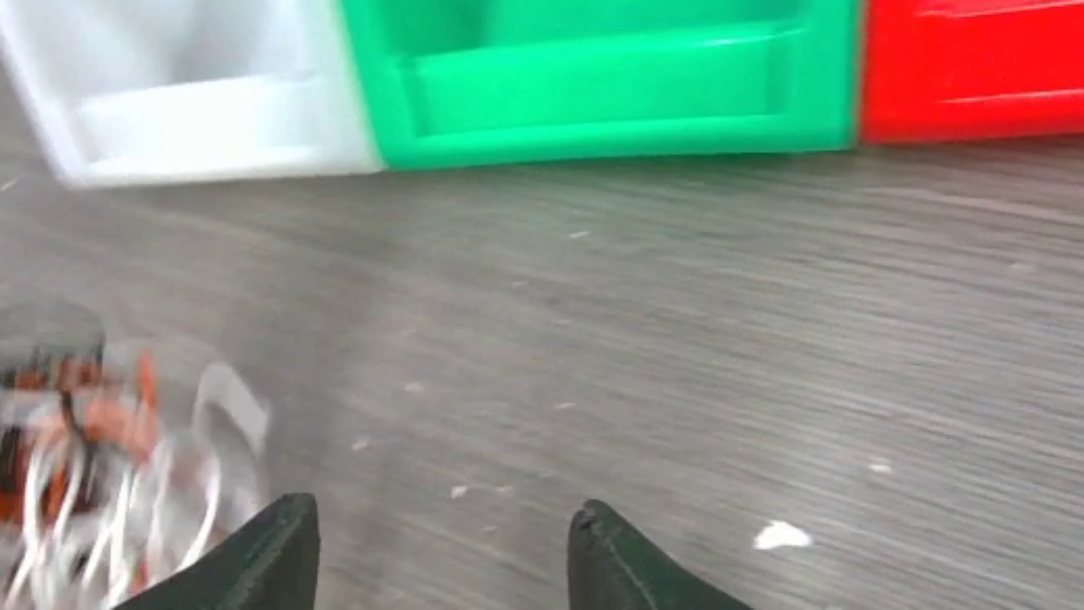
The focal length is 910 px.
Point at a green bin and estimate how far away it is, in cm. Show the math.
Position in the image: (690, 63)
Edge pixels: (349, 32), (857, 32)
Apparent span = 857 − 349 = 508 px
Physical span ≈ 11.8 cm
Depth = focal length × physical span / apparent span = 910 × 11.8 / 508 = 21.1 cm
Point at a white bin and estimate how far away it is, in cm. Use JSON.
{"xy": [155, 1], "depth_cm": 31.4}
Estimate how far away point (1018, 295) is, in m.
0.203
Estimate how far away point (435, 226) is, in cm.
27.1
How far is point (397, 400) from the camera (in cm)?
26.0
